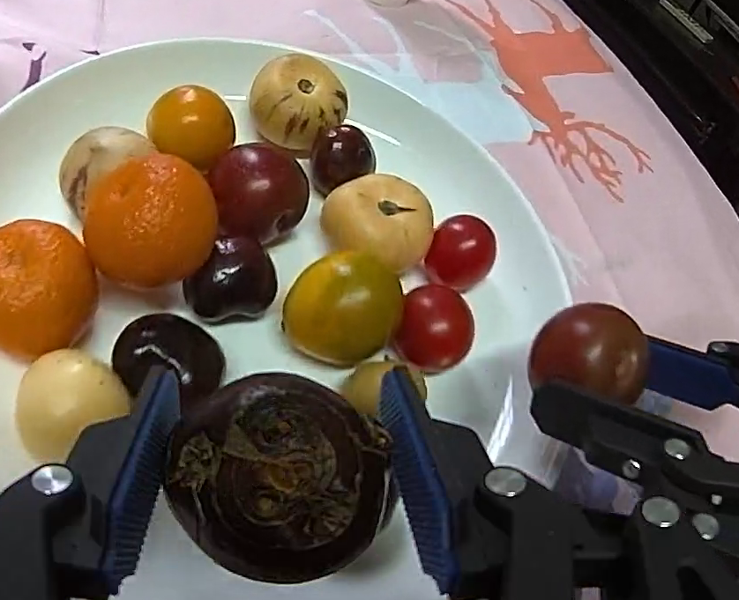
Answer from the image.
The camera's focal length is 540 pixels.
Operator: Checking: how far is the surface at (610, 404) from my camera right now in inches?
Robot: 5.5 in
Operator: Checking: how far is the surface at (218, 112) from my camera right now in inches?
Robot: 8.0 in
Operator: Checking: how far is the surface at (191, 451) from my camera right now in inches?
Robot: 3.9 in
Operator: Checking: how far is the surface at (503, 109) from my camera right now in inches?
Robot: 12.8 in
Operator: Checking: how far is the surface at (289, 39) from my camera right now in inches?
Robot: 12.1 in
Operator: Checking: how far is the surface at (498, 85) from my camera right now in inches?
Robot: 13.3 in
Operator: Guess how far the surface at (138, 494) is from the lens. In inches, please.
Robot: 3.3 in
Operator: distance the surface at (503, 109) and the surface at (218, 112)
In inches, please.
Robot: 7.8 in
